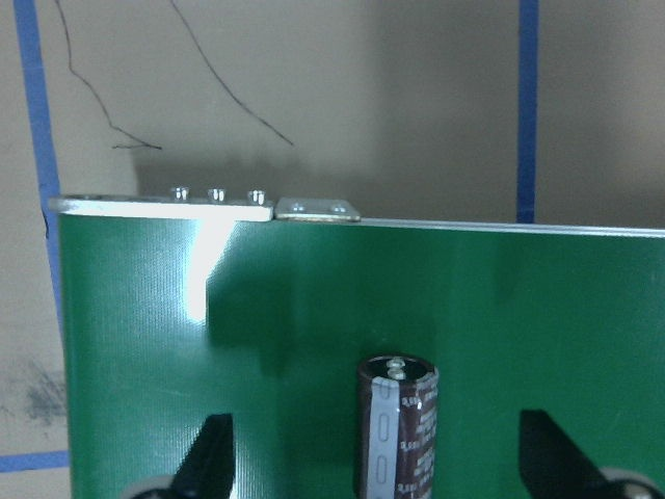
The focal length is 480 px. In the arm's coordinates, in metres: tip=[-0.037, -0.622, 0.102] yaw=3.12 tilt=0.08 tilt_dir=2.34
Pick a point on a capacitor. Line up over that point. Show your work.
Capacitor: at (398, 385)
Where the gripper would land: (368, 407)
Offset right in the image ≈ 0.011 m
Offset up in the image ≈ 0.009 m
Image right, in the arm's axes = (cos(yaw), sin(yaw)) = (cos(3.12), sin(3.12)) = (-1.000, 0.022)
Image up, in the arm's axes = (-sin(yaw), cos(yaw)) = (-0.022, -1.000)
Move = offset right × image right + offset up × image up = 0.011 × (-1.000, 0.022) + 0.009 × (-0.022, -1.000) = (-0.011, -0.009) m
Target = tip + move = (-0.037, -0.622) + (-0.011, -0.009) = (-0.048, -0.631) m
Distance to move = √((-0.011)² + (-0.009)²) = 0.014 m
Lined up before moving (within 0.02 m)? 0.014 < 0.02, so yes
